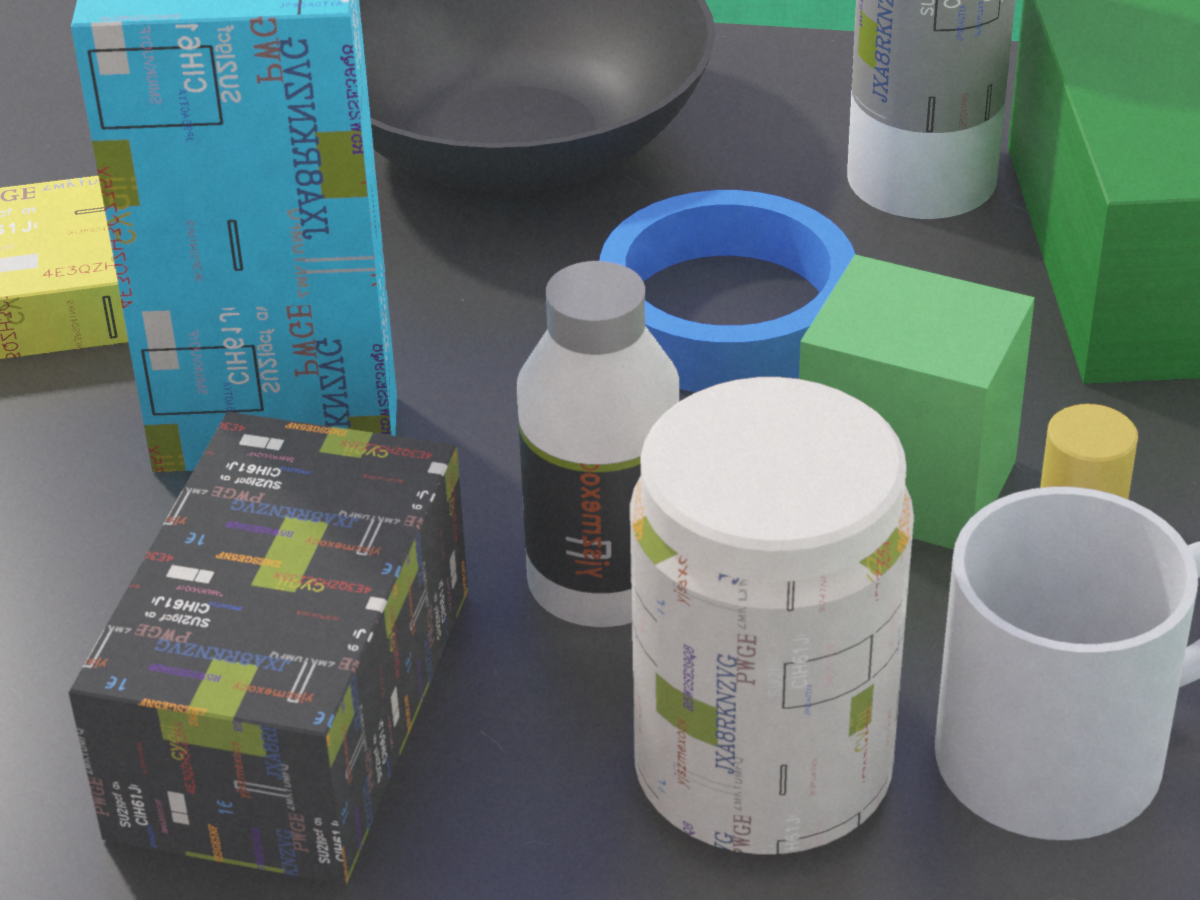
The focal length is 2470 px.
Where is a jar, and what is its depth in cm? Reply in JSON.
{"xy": [768, 613], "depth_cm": 65.7}
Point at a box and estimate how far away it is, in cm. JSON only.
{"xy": [275, 647], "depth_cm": 70.7}
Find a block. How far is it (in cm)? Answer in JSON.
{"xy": [929, 379], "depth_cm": 78.6}
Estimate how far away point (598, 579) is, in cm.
78.8
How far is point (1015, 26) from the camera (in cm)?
232.2
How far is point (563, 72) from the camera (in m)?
1.049
